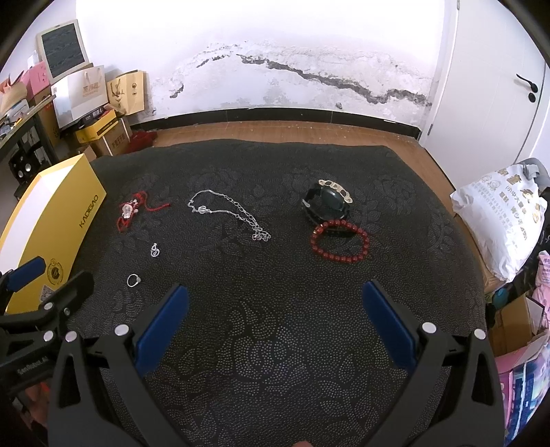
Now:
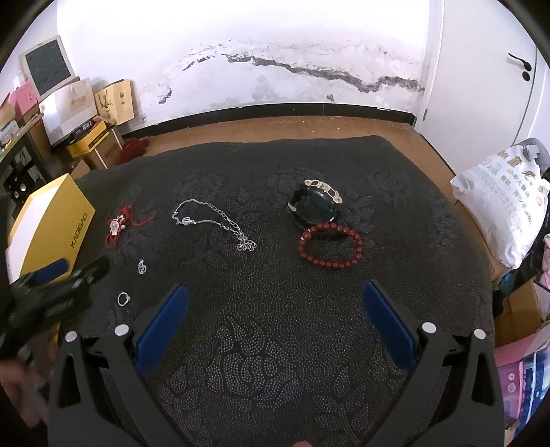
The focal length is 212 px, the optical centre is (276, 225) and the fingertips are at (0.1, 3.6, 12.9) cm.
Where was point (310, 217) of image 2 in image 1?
[322, 214]
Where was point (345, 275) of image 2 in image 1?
[352, 269]
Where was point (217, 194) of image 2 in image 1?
[233, 187]
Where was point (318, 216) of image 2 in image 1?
[329, 214]
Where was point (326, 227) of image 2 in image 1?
[337, 223]
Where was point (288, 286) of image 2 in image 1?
[300, 276]
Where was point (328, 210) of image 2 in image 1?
[338, 210]
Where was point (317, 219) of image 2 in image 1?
[329, 216]
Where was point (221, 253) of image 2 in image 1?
[236, 241]
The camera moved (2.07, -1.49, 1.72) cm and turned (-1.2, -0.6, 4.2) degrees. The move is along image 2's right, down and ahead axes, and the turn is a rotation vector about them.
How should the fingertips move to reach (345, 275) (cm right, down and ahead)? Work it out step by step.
Same point in image 1: (352, 269)
Lens distortion: small
Without the rotation = (352, 269) rotated by (1.2, 0.6, -4.2) degrees = (357, 259)
Parallax in y = 259 - 275 = -16 px
Pixels from centre = 259 - 225 = 34 px
Depth = (focal length · move down - pixels from centre · move ahead) / parallax = (212 · (-1.49) - 34 · 1.72) / (-16) = (-315.88 - 58.48) / (-16) = -374.36 / (-16) = 23.4 cm
Right of the camera ≈ 8.1 cm
Down from the camera ≈ 5.9 cm
From the fingertips = (right, down, depth) - fingertips = (8.1, 5.9, 23.4) - (0.1, 3.6, 12.9) = (8.0, 2.3, 10.5) cm
If I closed now, would that point be between the fingertips? no
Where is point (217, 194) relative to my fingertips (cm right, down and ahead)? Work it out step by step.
Same point in image 1: (233, 187)
Lens distortion: too large to triangulate
Estimated depth ≈ 31.5 cm
Right of the camera ≈ -9.1 cm
Down from the camera ≈ -4.8 cm
From the fingertips = (right, down, depth) - fingertips = (-9.1, -4.8, 31.5) - (0.1, 3.6, 12.9) = (-9.2, -8.4, 18.6) cm
If I closed now, would that point be between the fingertips? no
